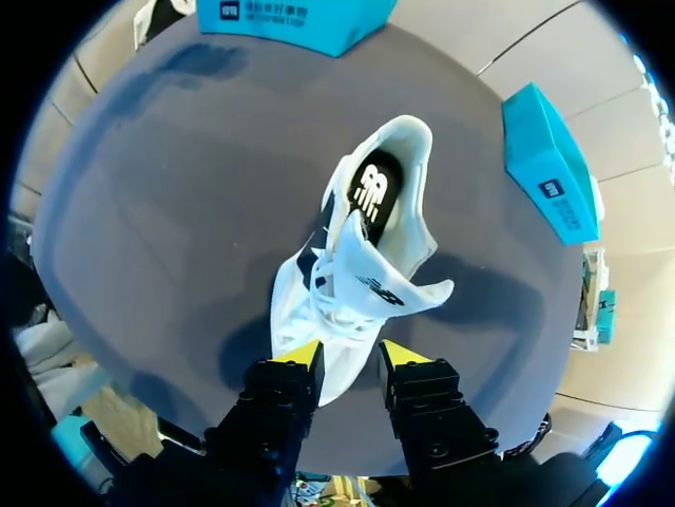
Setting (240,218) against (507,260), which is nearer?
(240,218)

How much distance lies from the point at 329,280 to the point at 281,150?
189 millimetres

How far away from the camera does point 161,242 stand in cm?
19.3

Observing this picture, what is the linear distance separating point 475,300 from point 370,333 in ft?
0.736

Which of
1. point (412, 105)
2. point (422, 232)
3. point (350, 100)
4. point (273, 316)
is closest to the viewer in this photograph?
point (422, 232)

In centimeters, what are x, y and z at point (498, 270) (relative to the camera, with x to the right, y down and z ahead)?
(25.7, 2.0, 33.2)

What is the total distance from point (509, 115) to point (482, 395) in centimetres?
66.0

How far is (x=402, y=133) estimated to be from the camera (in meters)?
0.169

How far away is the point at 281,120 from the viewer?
9.62 inches

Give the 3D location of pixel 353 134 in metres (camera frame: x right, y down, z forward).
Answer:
(0.002, -0.172, 0.272)

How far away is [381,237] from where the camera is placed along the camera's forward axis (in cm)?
22.5

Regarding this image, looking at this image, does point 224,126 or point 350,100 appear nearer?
point 224,126

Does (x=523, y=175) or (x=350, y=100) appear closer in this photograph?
(x=350, y=100)

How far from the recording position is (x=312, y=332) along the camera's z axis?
172 mm

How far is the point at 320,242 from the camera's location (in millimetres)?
187

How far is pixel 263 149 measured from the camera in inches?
9.31

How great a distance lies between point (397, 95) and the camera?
0.302 metres

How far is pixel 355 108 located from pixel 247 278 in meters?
0.279

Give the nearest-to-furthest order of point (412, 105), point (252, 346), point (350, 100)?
1. point (252, 346)
2. point (350, 100)
3. point (412, 105)

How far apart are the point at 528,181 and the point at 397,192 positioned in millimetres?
375

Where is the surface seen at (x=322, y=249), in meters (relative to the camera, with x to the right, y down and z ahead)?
(-0.024, -0.008, 0.177)

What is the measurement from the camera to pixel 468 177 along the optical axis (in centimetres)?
32.7

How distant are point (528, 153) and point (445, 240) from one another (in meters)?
0.292
